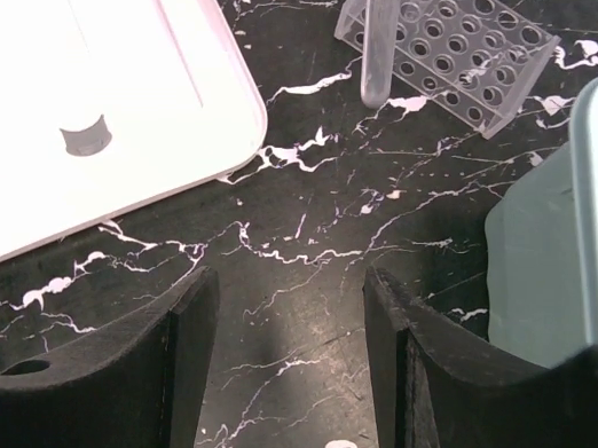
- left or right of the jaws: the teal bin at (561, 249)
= right
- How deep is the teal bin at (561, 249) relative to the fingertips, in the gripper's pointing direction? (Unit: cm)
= 4.8
